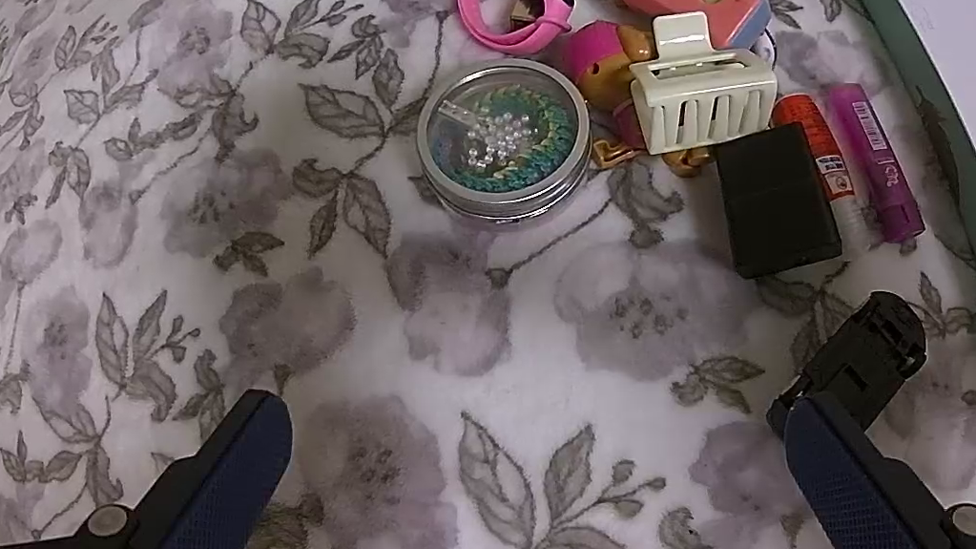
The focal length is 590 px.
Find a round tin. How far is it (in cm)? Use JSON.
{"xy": [502, 135], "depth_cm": 23.2}
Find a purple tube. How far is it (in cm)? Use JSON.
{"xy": [895, 203], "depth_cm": 22.1}
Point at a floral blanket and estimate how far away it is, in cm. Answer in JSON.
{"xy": [539, 548], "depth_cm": 19.0}
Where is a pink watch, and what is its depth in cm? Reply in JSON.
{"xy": [550, 18], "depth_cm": 25.1}
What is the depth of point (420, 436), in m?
0.210
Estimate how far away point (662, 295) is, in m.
0.226
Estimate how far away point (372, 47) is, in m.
0.292
